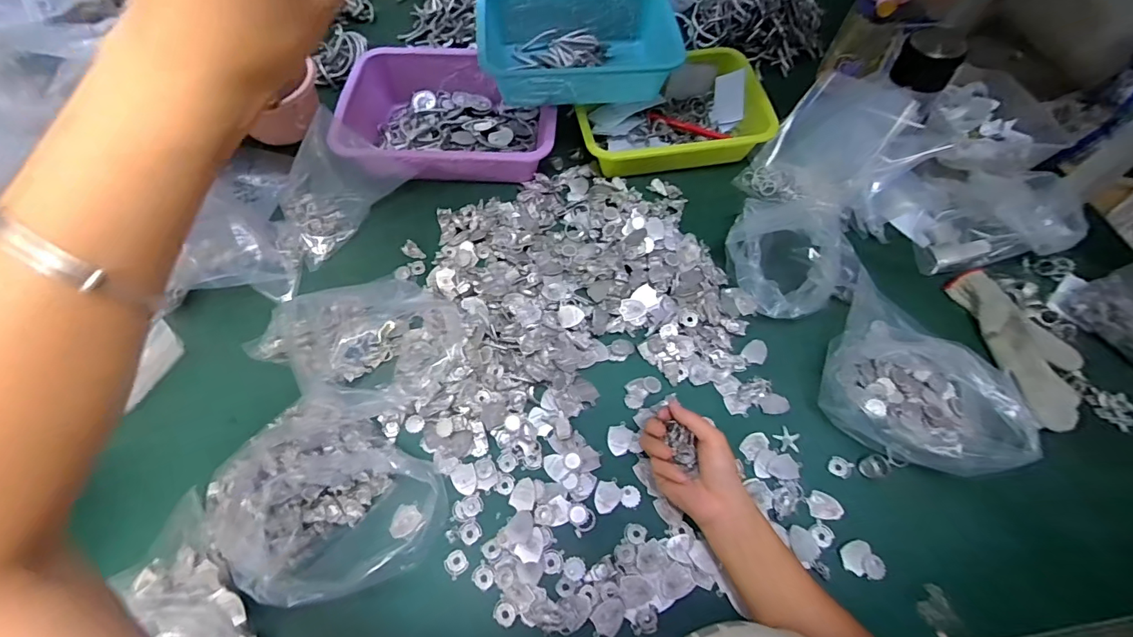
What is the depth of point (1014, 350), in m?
0.572
